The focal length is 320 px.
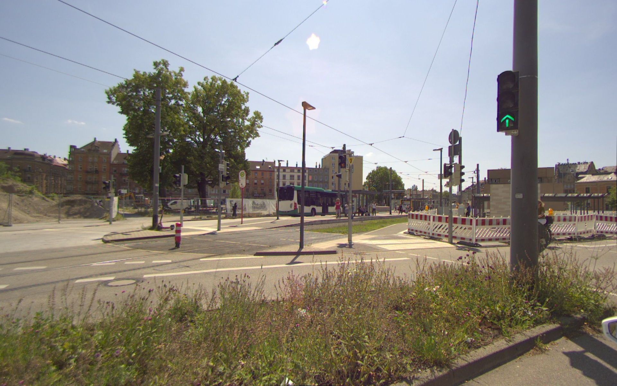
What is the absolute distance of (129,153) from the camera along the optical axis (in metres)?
44.4

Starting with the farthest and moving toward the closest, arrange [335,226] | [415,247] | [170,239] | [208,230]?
1. [335,226]
2. [208,230]
3. [170,239]
4. [415,247]

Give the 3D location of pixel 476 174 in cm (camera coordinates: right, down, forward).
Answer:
(2268, -271, 4340)

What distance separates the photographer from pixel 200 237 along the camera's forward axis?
1315 centimetres

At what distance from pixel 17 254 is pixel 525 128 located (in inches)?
474

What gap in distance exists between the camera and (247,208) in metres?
35.7

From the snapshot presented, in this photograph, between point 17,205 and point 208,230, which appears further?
point 17,205

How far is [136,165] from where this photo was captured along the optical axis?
42.8 metres

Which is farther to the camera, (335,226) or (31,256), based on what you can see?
(335,226)

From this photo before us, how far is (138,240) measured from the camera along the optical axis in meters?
11.9

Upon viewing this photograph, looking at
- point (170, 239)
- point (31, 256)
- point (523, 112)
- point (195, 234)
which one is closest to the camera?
point (523, 112)

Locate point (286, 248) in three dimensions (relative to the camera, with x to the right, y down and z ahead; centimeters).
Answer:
(-76, 158, 988)

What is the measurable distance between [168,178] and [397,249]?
127ft

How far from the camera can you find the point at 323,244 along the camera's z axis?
37.0 feet

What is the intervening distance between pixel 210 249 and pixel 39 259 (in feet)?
13.6

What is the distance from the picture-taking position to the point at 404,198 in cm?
6963

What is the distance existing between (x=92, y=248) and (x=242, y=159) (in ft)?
134

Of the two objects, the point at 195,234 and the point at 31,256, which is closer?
the point at 31,256

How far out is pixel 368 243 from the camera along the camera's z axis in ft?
38.1

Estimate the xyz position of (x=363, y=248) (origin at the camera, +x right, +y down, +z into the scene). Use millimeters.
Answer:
(1744, 1704, 10511)

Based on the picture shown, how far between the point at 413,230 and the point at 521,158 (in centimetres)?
1134

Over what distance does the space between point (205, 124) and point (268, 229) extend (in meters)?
36.3

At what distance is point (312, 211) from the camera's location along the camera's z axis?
113 ft
